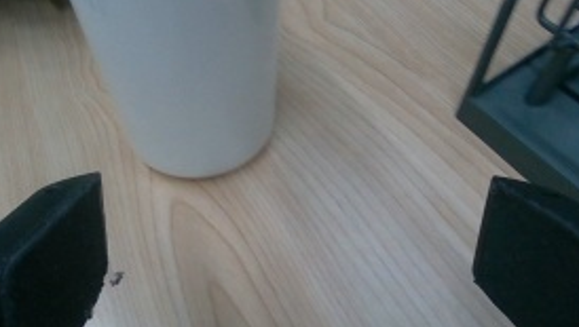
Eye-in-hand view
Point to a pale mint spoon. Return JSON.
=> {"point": null}
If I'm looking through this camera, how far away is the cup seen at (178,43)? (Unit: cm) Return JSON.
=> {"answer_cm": 13.5}
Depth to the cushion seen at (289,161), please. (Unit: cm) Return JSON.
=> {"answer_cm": null}
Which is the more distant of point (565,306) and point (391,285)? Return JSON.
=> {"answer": "point (391,285)"}
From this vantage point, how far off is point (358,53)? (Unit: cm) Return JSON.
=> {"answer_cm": 24.5}
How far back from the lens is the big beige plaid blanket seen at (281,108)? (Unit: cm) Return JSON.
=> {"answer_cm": null}
